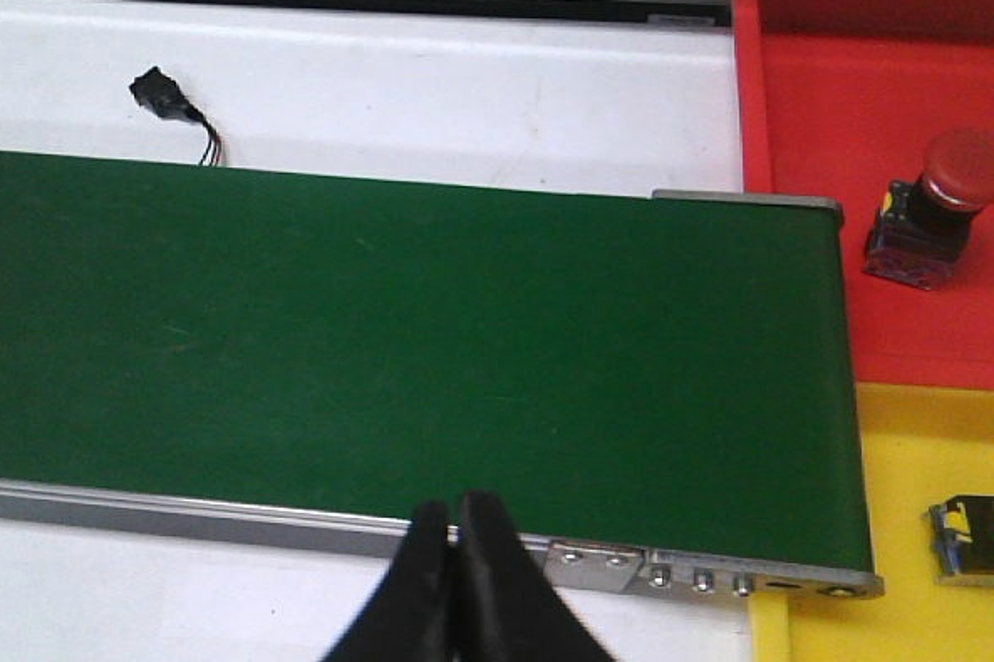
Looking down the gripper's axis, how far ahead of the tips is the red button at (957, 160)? Roughly 25.1 centimeters.
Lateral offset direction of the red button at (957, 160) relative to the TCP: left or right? Right.
